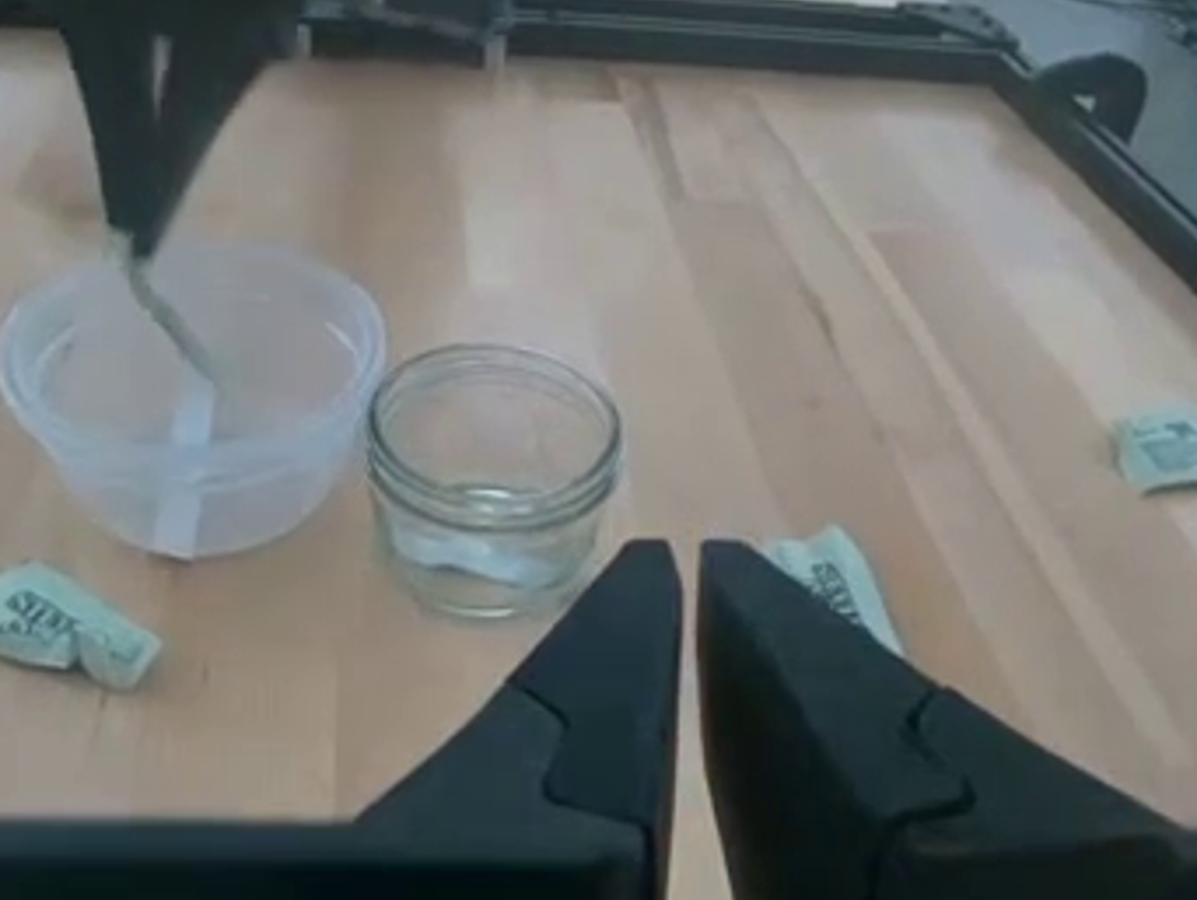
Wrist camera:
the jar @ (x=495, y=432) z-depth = 0.340 m.
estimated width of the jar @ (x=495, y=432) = 0.066 m.
